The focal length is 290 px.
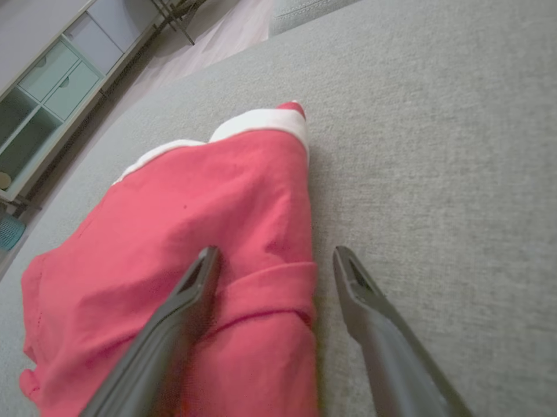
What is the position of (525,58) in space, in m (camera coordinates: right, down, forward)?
(0.107, -0.065, 0.126)

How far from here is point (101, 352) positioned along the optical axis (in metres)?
0.093

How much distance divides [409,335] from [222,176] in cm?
8.6

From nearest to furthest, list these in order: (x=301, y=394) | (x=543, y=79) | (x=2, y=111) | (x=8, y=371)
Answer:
(x=301, y=394)
(x=543, y=79)
(x=8, y=371)
(x=2, y=111)

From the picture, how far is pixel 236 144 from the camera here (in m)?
0.123

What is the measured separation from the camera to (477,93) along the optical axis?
0.128 m

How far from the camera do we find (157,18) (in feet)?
7.360

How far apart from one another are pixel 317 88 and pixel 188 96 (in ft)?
0.619

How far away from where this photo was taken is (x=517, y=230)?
0.090 m

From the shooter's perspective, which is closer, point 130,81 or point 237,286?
point 237,286

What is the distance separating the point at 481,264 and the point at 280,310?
65mm

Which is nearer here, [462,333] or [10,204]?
[462,333]

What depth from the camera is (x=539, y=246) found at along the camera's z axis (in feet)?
0.279

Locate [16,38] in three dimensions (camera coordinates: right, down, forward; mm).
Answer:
(-1625, -1062, 1752)

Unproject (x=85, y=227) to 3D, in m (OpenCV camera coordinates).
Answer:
(-0.100, 0.010, 0.145)

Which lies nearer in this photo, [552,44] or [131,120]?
[552,44]

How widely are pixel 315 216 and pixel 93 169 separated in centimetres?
35.3

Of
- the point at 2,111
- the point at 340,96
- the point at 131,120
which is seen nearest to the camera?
the point at 340,96

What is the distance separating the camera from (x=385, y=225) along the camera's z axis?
0.375ft

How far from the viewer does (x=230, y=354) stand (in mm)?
78

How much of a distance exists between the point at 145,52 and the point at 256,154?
2889mm

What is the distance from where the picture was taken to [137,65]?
237.6cm

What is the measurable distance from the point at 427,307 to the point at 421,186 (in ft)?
0.159
